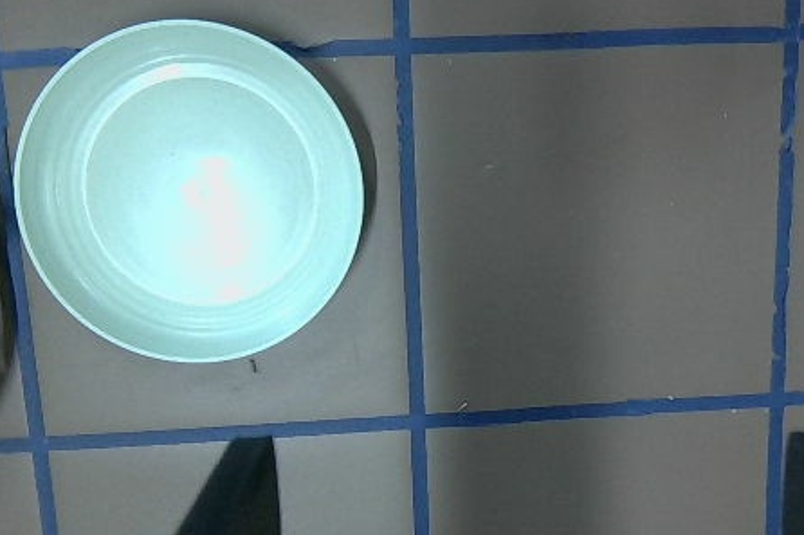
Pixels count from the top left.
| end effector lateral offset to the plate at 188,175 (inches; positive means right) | -7.3 |
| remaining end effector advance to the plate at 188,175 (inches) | 13.5 |
